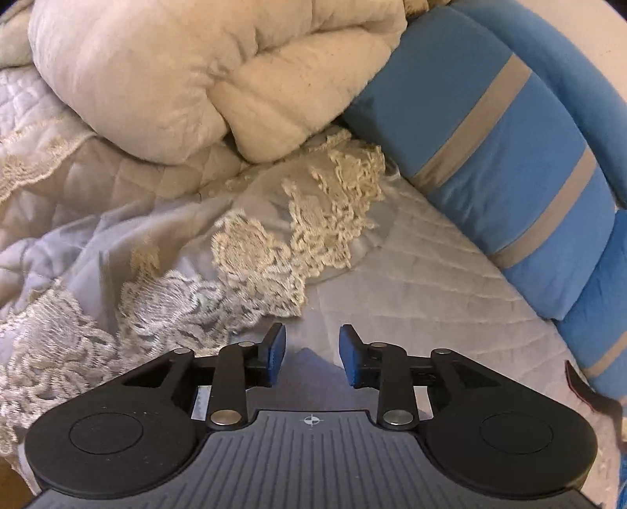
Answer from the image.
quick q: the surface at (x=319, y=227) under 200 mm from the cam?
No
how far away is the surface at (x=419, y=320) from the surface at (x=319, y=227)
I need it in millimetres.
Looks like 133 mm.
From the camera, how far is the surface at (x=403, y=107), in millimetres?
Close to 377 mm.
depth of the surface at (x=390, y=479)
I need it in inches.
Somewhere near 1.6 in.
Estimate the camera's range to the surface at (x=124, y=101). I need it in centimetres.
Roughly 14.9 cm.
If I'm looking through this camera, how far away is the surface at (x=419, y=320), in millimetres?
That's 267 mm.
